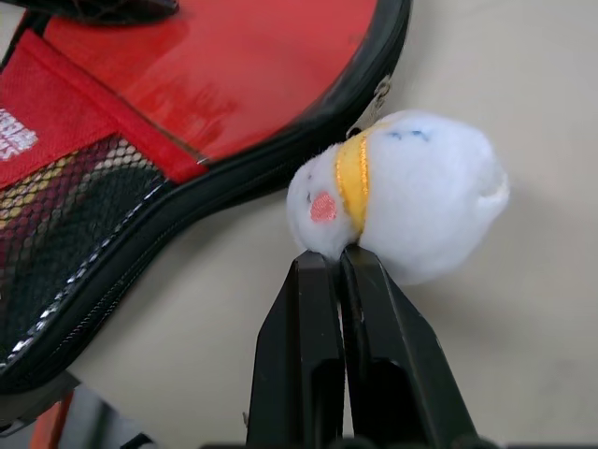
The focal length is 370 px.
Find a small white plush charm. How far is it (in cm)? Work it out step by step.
Location: (402, 192)
Edge pixels: (313, 251), (494, 151)
Apparent size = sqrt((494 - 313)**2 + (251 - 151)**2) = 207 px
True size ~ 5.2 cm
Distance = focal length * true size / apparent size = 370 * 5.2 / 207 = 9.3 cm
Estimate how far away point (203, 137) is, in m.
0.143
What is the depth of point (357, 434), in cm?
6.6
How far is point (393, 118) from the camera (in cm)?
9.7
